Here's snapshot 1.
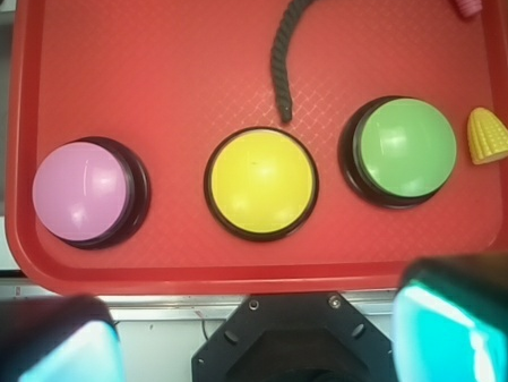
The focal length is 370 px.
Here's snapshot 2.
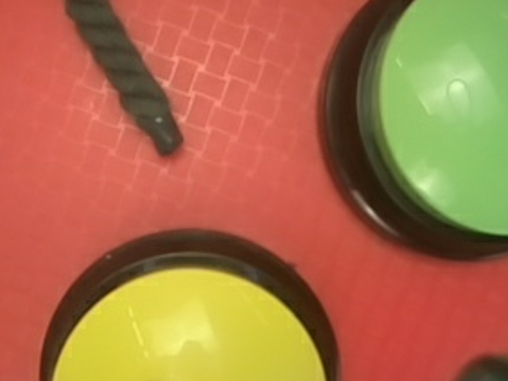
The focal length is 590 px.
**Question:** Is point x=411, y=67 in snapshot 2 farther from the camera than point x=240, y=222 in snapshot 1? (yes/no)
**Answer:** No

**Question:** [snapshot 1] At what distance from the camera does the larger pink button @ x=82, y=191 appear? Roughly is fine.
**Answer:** 25 centimeters

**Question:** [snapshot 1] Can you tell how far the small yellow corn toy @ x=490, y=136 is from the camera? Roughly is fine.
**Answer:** 27 centimeters

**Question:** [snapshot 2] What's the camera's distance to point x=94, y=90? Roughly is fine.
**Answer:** 18 centimeters

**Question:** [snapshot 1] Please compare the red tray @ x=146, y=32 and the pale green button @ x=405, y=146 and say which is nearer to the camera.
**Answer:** The pale green button

